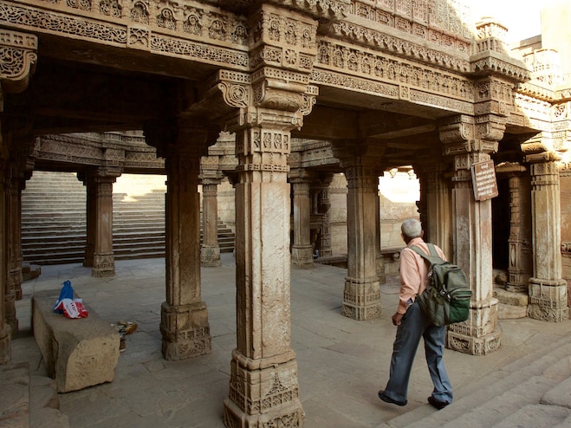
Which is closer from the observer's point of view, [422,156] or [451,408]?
[451,408]

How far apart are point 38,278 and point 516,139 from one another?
12798 mm

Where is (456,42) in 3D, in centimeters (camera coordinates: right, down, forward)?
(220, -221, 535)

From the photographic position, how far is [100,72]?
534 cm

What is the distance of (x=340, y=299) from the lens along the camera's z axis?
9374 mm

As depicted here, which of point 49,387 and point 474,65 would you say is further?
point 474,65

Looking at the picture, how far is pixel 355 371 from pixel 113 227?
1560 centimetres

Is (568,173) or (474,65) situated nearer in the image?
(474,65)

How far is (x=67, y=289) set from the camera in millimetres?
5836

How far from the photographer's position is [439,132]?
569cm

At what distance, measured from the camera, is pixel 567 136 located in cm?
689

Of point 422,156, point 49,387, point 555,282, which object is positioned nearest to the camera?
point 49,387

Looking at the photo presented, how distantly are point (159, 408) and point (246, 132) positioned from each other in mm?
2849

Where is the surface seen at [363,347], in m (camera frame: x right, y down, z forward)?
(1.14, 1.93, 6.10)

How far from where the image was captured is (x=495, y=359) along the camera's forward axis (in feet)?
17.8

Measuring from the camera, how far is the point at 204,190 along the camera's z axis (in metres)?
14.5

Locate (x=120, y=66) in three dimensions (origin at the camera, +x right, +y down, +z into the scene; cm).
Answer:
(-131, -119, 370)

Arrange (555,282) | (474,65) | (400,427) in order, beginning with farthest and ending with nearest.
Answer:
(555,282), (474,65), (400,427)

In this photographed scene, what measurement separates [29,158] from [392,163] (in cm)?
829

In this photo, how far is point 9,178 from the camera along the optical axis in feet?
23.5

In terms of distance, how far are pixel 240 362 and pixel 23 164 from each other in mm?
7283

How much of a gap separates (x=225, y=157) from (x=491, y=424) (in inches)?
490

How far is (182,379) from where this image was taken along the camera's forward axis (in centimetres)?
516
